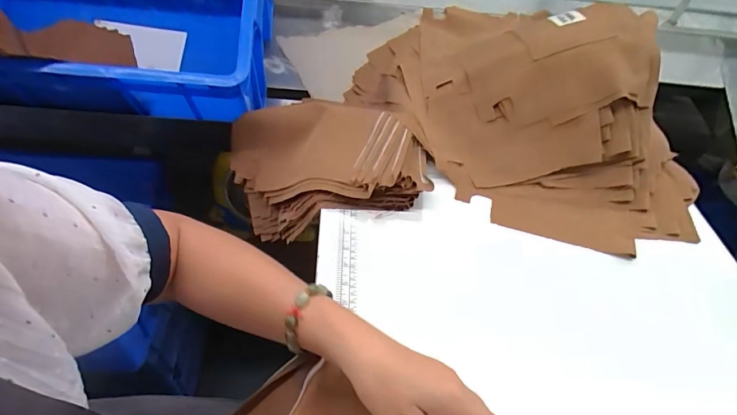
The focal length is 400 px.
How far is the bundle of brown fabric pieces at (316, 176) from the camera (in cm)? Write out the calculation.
Opposite edges: (231, 170), (426, 170)
Actual span ~ 29.4 cm
Span in the image = 426 - 231 = 195 px
Depth = focal length * actual span / span in the image = 400 * 29.4 / 195 = 60.3 cm
